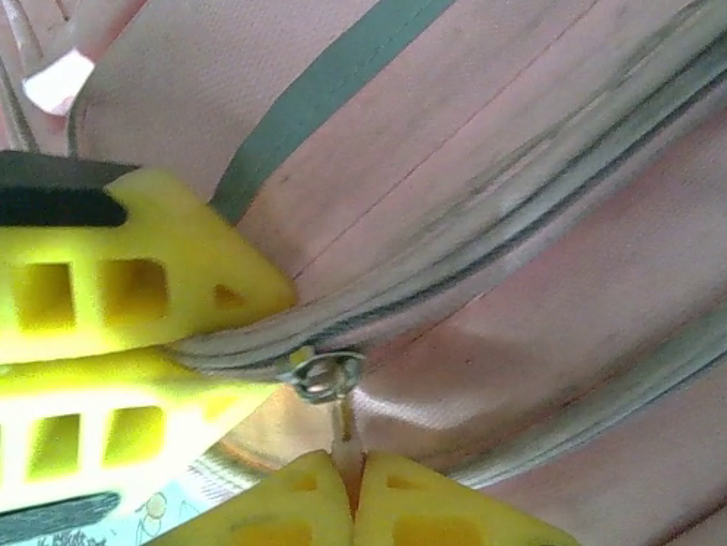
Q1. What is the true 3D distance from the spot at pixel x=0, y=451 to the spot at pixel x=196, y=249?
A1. about 4.3 cm

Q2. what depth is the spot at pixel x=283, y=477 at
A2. about 8.1 cm

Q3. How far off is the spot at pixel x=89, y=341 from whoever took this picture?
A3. about 8.1 cm

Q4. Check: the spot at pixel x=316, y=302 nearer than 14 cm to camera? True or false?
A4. true

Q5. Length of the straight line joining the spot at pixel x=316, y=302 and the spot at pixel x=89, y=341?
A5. about 3.4 cm

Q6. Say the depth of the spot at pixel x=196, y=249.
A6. about 8.7 cm

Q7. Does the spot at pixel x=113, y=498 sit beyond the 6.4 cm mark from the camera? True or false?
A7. true

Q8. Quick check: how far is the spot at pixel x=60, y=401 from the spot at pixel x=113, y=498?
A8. about 2.3 cm

